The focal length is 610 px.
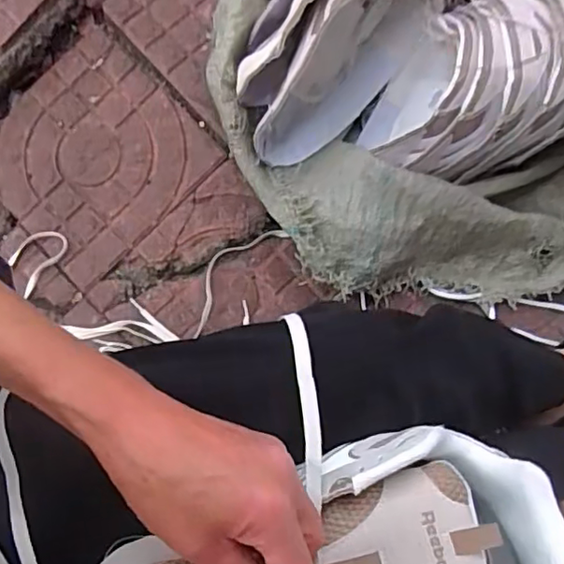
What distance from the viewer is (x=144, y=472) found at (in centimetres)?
23.7

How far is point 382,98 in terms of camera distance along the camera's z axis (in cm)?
77.5

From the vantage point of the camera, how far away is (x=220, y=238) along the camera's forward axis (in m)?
0.775

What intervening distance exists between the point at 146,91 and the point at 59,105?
11.6cm

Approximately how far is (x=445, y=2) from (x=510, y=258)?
0.278 metres

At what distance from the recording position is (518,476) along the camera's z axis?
321mm

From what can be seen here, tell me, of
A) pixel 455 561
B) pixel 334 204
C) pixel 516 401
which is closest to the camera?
pixel 455 561

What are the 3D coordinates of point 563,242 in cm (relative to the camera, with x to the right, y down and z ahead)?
(32.0, -3.8, 74.1)

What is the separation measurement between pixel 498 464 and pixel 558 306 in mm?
470

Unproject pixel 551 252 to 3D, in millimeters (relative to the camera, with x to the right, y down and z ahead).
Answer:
(309, -27, 745)

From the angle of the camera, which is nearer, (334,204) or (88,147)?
(334,204)

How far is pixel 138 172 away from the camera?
794 millimetres

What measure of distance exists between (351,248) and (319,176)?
0.088 metres

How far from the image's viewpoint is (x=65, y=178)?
0.795m

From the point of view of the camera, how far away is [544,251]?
0.743 meters

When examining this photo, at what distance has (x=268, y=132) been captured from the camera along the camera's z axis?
2.427 feet

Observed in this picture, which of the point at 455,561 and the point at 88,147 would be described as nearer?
the point at 455,561

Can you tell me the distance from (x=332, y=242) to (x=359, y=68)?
0.680ft

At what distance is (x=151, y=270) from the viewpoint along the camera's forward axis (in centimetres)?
76.9

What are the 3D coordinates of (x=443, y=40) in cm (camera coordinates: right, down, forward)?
(16.6, -24.4, 70.4)

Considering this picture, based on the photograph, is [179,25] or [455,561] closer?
[455,561]

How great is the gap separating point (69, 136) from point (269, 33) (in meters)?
0.293

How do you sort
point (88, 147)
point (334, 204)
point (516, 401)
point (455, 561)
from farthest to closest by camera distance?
point (88, 147), point (334, 204), point (516, 401), point (455, 561)
